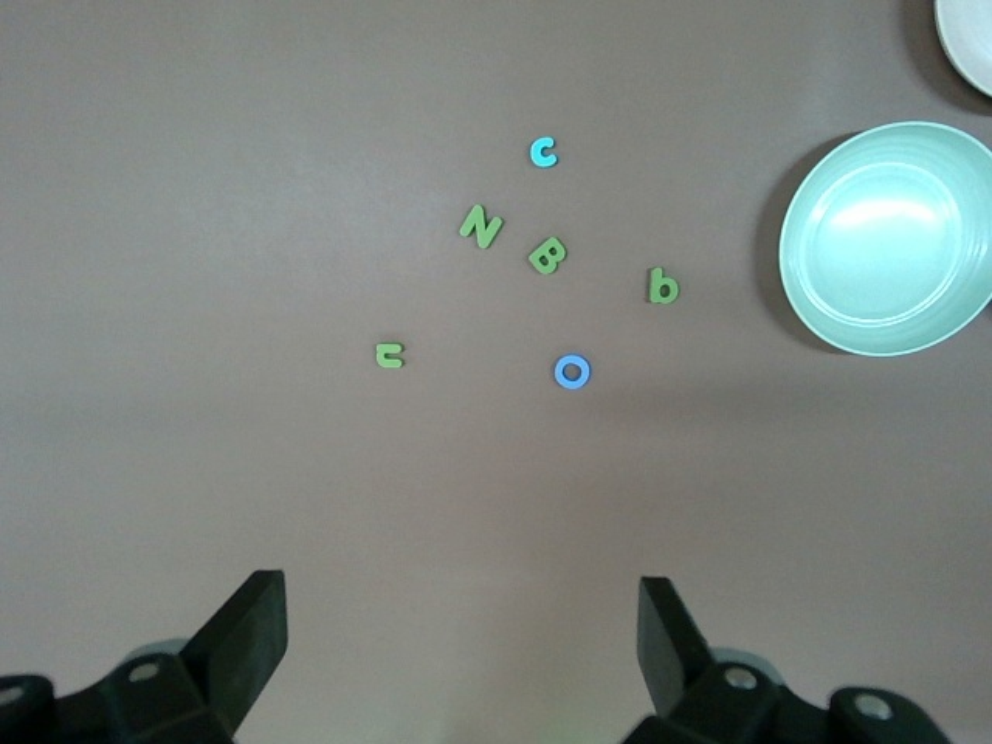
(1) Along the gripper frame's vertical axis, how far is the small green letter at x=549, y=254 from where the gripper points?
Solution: Up by 14.1 centimeters
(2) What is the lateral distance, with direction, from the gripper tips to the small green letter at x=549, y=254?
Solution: Right by 5.4 centimeters
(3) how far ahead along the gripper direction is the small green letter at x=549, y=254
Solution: 40.3 centimeters
